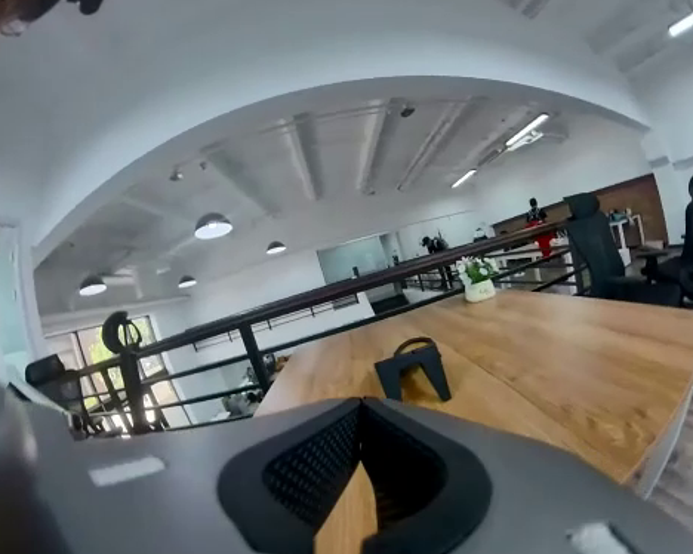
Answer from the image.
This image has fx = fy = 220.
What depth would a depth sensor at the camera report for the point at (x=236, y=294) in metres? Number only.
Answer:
6.05
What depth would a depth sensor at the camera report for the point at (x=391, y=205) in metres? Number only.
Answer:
6.44
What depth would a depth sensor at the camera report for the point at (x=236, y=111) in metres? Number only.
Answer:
1.10
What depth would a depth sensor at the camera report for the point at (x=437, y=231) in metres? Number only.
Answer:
5.92
